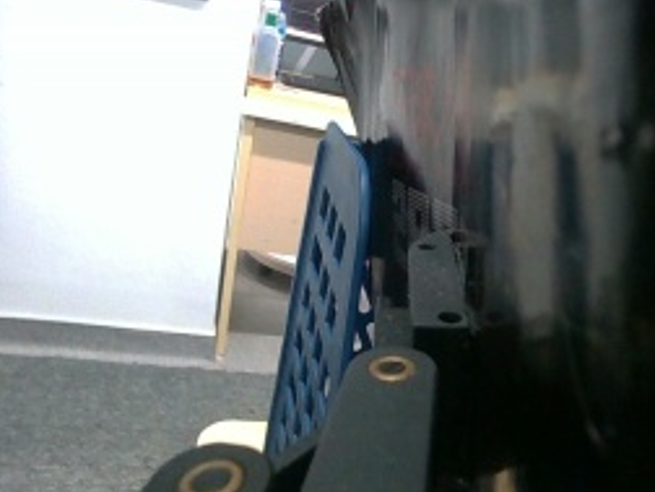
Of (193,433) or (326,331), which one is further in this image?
(193,433)

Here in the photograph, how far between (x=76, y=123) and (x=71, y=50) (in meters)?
0.157

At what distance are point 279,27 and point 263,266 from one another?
104.7 centimetres

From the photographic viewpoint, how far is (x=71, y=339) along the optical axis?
1.541 metres

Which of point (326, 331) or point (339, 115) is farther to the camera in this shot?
point (339, 115)

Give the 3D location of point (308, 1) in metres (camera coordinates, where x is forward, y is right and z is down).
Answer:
(1.704, -0.052, -0.727)

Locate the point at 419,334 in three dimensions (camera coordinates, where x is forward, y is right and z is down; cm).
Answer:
(8.4, 1.4, 1.3)

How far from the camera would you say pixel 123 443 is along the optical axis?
1265mm

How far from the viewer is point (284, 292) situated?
2082 millimetres

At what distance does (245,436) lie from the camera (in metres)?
0.449

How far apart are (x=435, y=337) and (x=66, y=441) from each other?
4.411ft

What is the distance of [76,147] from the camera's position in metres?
1.389

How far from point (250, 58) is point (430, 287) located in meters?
1.381

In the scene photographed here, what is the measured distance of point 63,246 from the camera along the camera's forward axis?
1470mm

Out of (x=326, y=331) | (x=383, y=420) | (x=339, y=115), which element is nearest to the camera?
(x=383, y=420)

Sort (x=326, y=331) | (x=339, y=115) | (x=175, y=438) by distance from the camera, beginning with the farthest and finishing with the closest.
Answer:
(x=339, y=115) → (x=175, y=438) → (x=326, y=331)

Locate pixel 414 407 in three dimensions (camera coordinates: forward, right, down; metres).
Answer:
(0.065, 0.010, 0.019)

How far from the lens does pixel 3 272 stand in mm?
1474

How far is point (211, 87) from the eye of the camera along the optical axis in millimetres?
1378

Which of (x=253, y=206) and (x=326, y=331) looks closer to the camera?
(x=326, y=331)

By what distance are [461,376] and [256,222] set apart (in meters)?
1.462

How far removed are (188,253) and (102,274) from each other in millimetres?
211

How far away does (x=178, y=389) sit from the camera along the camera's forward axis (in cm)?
146.9
